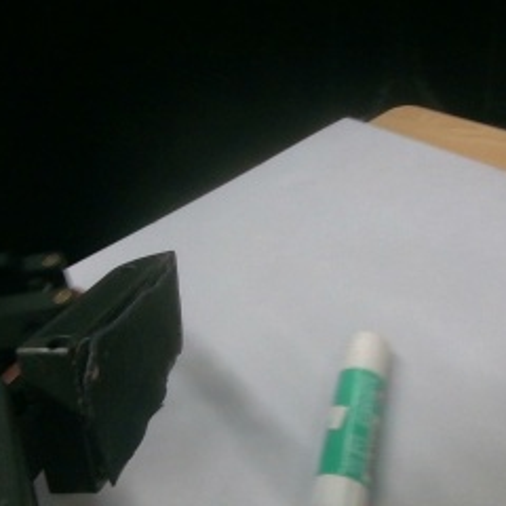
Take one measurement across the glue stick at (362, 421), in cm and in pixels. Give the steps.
Real size ≈ 2.7 cm
Opposite edges: (330, 416), (382, 425)
Size in pixels = sqrt((382 - 330)^2 + (425 - 416)^2) = 53 px
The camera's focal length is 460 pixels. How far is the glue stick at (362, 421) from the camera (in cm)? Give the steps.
Depth = focal length * real size / size in pixels = 460 * 2.7 / 53 = 23.4 cm
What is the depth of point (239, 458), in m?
0.241
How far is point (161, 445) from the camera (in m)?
0.253
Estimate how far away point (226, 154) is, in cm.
114.2
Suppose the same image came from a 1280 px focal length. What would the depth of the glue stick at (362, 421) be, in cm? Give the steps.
Depth = focal length * real size / size in pixels = 1280 * 2.7 / 53 = 65.2 cm
